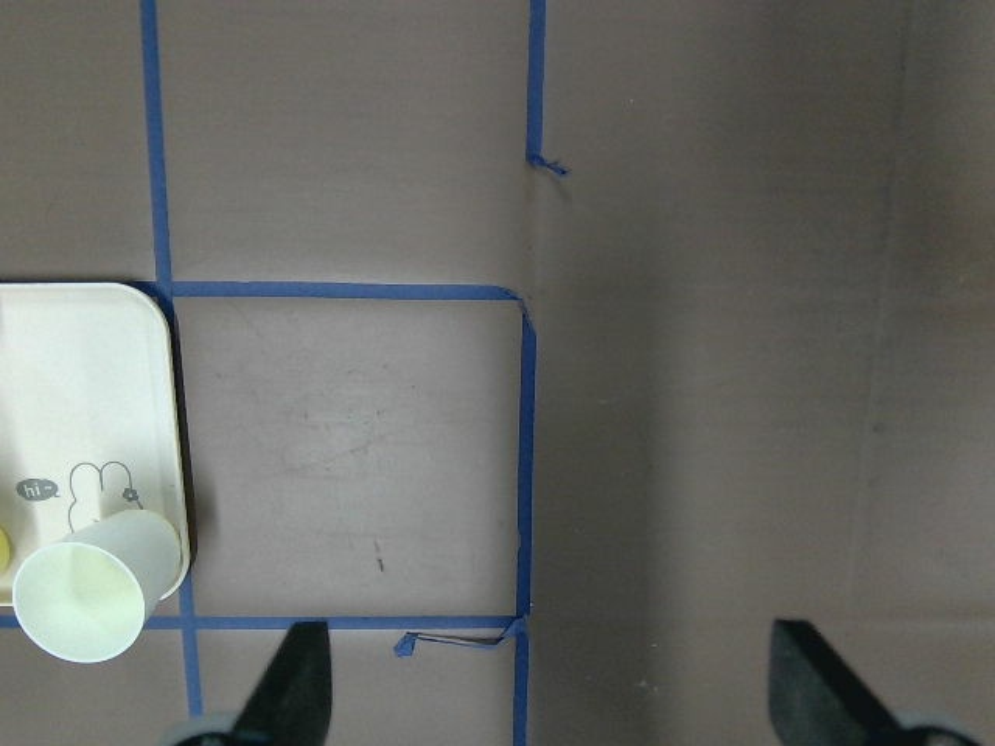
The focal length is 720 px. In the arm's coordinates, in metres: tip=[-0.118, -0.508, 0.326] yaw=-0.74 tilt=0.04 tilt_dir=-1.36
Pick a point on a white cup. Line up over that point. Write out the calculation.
White cup: pixel (87, 591)
Where the gripper would land: (505, 392)
Error right in the image ≈ -0.281 m
Error up in the image ≈ -0.121 m
Image right, in the arm's axes = (cos(yaw), sin(yaw)) = (cos(-0.74), sin(-0.74)) = (0.738, -0.674)
Image up, in the arm's axes = (-sin(yaw), cos(yaw)) = (0.674, 0.738)
Move = error right × image right + error up × image up = -0.281 × (0.738, -0.674) + (-0.121) × (0.674, 0.738) = (-0.289, 0.100) m
Goal = tip + move = (-0.118, -0.508) + (-0.289, 0.100) = (-0.407, -0.408) m
Distance to move = √((-0.289)² + 0.100²) = 0.306 m
Lined up before moving (within 0.02 m)? 0.306 ≥ 0.02, so no
